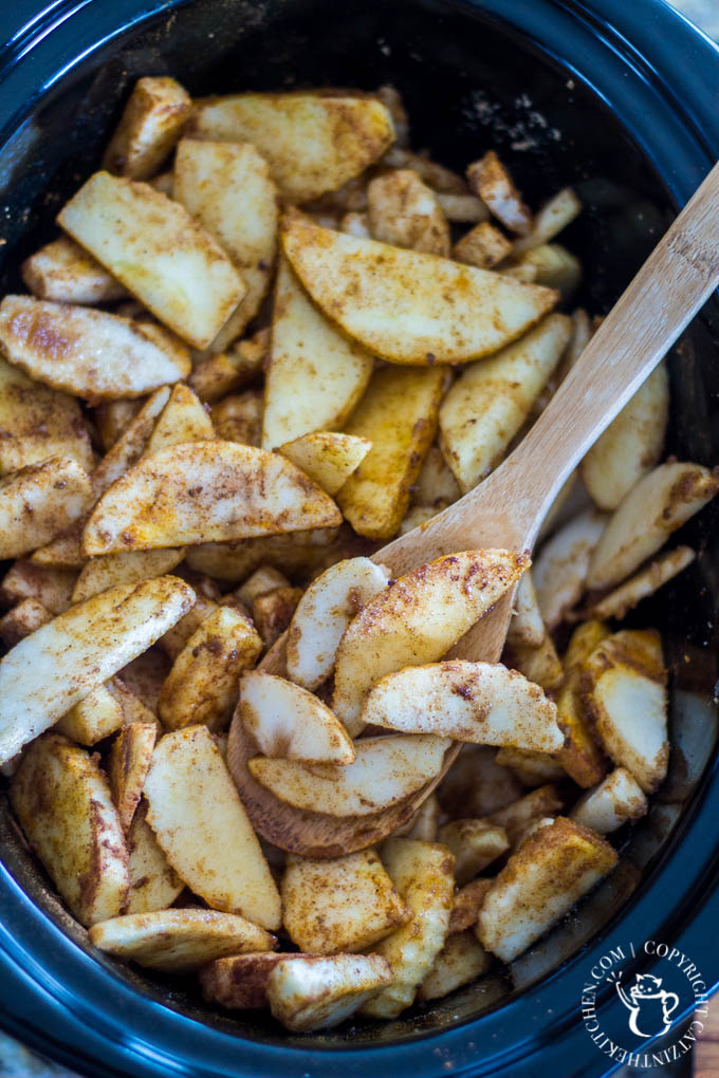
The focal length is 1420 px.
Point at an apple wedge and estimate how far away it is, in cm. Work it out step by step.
Position in the image: (408, 297)
Endpoints: (288, 258), (526, 331)
Apparent size = sqrt((526 - 288)^2 + (331 - 258)^2) = 249 px
Physical size: about 6.6 cm
Distance from the camera = focal length * physical size / apparent size = 1420 * 6.6 / 249 = 37.6 cm
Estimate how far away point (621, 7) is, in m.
0.356
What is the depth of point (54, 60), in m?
0.348
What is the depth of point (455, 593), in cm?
34.9
